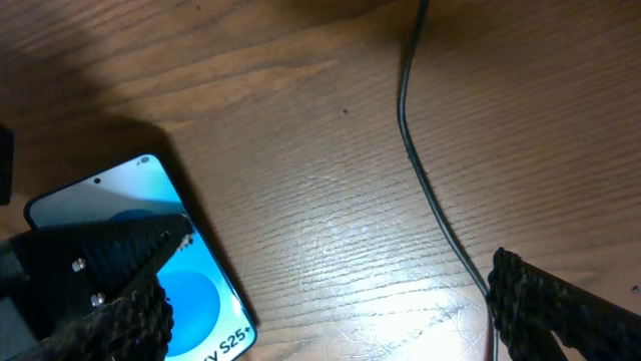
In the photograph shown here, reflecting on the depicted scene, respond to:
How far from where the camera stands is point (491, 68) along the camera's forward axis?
7.29 inches

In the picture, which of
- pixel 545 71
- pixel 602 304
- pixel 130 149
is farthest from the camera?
pixel 130 149

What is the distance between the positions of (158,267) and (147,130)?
93mm

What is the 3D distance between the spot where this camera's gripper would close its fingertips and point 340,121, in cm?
13.0

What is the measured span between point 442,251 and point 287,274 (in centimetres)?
10.7

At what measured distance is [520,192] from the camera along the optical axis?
0.198m

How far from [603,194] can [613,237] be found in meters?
0.029

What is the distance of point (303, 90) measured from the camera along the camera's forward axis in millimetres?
202

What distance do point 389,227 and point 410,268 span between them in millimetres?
33

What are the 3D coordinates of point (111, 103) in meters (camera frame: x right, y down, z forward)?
(-0.141, -0.051, 0.221)

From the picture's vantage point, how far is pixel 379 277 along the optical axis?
22.4cm

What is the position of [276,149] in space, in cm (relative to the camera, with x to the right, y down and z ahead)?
(-2.7, -1.9, 21.3)

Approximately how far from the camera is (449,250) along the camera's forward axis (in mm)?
213

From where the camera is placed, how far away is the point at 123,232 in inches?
7.10

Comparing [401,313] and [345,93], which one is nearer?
[345,93]

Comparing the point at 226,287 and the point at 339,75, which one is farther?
the point at 226,287

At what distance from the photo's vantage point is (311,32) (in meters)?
0.194

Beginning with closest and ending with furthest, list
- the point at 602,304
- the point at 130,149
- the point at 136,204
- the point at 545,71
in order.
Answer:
the point at 602,304, the point at 545,71, the point at 136,204, the point at 130,149

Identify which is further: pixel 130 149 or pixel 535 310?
pixel 130 149

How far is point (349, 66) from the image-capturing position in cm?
19.5

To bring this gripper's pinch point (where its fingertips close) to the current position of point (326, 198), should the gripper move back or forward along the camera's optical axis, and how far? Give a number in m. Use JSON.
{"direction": "forward", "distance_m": 0.121}

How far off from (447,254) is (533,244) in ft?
0.173

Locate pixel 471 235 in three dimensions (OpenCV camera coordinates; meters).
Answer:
(0.099, 0.036, 0.208)

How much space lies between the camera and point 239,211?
0.226 meters

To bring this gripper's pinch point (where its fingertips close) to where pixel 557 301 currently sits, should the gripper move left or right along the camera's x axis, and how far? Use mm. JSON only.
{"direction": "right", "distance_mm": 54}

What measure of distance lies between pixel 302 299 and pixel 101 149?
179 millimetres

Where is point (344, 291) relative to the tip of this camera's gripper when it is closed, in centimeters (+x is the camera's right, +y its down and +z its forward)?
(1.9, 4.5, 13.5)
